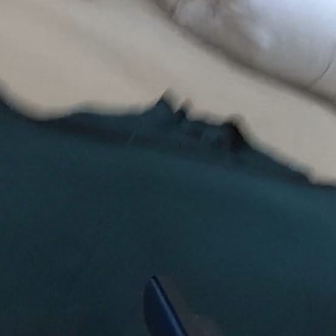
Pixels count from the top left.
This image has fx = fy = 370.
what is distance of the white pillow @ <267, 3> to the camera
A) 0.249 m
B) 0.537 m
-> B) 0.537 m
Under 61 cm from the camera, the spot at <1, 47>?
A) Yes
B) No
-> A) Yes
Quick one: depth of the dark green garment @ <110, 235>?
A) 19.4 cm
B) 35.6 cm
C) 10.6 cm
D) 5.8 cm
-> A) 19.4 cm
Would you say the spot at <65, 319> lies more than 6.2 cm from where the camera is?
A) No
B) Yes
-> B) Yes
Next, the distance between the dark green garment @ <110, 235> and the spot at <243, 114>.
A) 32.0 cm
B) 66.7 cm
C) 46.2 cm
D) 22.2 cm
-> A) 32.0 cm
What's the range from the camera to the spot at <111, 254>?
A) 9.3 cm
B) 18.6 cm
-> B) 18.6 cm
